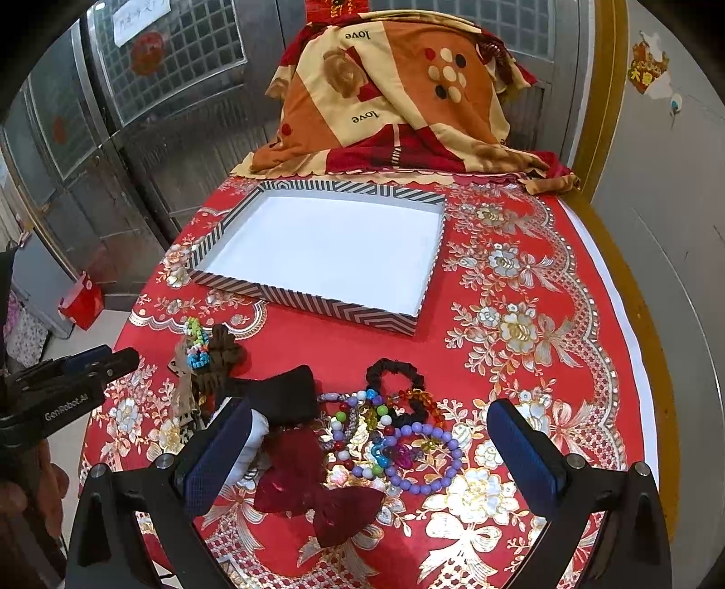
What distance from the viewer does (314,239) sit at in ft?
1.261

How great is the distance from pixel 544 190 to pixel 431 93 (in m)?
0.318

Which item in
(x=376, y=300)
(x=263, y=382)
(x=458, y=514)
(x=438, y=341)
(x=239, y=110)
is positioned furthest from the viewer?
(x=239, y=110)

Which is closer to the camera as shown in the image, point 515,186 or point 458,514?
point 458,514

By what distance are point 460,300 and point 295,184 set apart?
340 millimetres

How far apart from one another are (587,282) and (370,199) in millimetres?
360

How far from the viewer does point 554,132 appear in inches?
21.01

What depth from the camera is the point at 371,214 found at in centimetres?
40.7

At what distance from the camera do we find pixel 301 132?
506 mm

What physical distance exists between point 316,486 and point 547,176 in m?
0.652

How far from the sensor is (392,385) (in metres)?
0.261

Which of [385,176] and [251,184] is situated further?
[251,184]

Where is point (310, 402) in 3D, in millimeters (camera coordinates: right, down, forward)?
(-47, 68, 227)

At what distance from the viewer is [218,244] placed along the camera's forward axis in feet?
1.279

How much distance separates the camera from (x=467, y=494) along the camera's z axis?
0.644 ft

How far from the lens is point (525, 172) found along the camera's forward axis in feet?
1.518

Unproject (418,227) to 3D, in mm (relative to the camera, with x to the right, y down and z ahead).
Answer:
(76, -136, 382)
